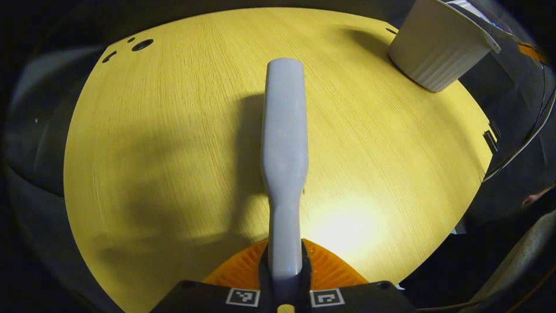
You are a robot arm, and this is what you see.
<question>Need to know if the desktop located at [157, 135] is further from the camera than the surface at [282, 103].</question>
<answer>Yes</answer>
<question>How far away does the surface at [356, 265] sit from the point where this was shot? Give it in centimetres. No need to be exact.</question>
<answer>I'd estimate 17 centimetres.</answer>
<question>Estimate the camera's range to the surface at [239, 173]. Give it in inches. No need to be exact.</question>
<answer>I'd say 8 inches.</answer>
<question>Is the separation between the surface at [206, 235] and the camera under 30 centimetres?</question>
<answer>Yes</answer>
